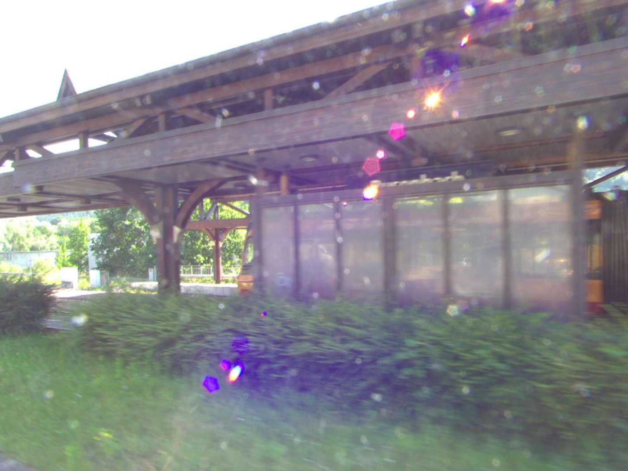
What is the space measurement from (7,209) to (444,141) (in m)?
12.1

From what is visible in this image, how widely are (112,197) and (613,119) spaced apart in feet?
30.5

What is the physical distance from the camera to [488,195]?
466 cm

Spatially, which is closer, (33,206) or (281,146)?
(281,146)

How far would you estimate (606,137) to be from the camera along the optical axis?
5.60m

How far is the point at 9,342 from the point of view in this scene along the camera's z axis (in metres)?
6.26

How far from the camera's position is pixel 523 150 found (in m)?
6.26

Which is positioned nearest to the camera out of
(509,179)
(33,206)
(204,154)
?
(509,179)

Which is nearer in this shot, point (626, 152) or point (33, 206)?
point (626, 152)

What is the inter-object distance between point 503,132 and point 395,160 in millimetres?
2085

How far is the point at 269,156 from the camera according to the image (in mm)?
6026

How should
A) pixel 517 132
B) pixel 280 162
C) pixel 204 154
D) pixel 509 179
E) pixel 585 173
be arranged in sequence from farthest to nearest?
pixel 280 162 → pixel 204 154 → pixel 517 132 → pixel 509 179 → pixel 585 173

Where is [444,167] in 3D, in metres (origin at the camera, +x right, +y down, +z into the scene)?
(1.76, -0.88, 6.08)

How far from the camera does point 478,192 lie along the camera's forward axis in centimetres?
467

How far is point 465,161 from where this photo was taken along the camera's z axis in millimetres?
6835

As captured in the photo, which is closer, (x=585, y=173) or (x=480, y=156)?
(x=585, y=173)

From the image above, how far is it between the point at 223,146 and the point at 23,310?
4661mm

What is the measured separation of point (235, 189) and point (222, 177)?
5.51ft

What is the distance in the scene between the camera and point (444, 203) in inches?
189

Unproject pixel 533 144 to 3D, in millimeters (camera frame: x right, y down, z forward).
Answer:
(2882, -1151, 5947)

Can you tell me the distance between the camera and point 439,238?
4.88 metres

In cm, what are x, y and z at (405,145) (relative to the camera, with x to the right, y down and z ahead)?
(123, -118, 609)

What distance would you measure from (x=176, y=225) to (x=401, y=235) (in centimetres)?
503
